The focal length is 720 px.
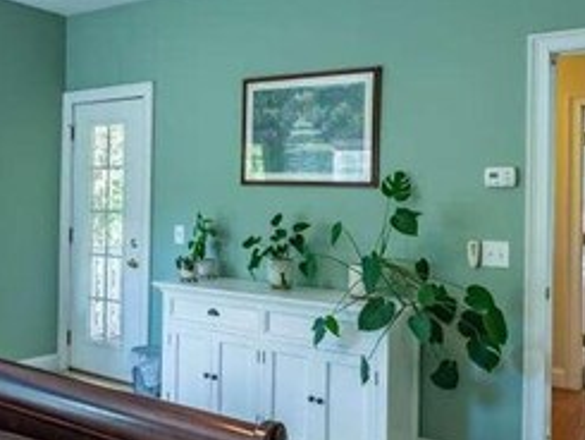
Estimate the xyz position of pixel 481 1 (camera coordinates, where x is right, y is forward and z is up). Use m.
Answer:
(0.89, 3.73, 1.07)

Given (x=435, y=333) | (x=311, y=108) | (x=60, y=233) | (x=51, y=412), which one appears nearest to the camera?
(x=51, y=412)

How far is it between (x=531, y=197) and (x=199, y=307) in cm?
172

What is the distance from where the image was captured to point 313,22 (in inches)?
164

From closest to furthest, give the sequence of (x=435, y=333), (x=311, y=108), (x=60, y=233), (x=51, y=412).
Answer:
(x=51, y=412) < (x=435, y=333) < (x=311, y=108) < (x=60, y=233)

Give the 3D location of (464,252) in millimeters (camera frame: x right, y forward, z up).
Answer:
(806, 3790, -151)

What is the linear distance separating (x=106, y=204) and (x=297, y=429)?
219 centimetres

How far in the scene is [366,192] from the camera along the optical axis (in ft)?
13.3

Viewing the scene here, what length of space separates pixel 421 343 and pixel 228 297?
0.98 m

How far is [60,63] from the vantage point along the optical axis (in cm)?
508

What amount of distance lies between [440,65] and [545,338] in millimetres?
1392

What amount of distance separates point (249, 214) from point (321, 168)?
0.55m

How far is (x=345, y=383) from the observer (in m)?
3.57

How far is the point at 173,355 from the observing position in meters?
4.03

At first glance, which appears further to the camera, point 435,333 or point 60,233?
point 60,233

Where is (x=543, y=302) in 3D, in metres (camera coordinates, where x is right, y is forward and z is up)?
(1.11, 3.64, -0.37)

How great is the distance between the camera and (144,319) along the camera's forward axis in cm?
482

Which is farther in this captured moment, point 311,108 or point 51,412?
point 311,108

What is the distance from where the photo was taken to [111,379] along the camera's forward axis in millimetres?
4956

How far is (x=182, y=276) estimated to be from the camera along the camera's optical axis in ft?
14.2

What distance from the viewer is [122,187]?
4923 millimetres

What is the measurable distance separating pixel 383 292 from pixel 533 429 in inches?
35.1

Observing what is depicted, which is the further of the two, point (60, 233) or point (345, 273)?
point (60, 233)
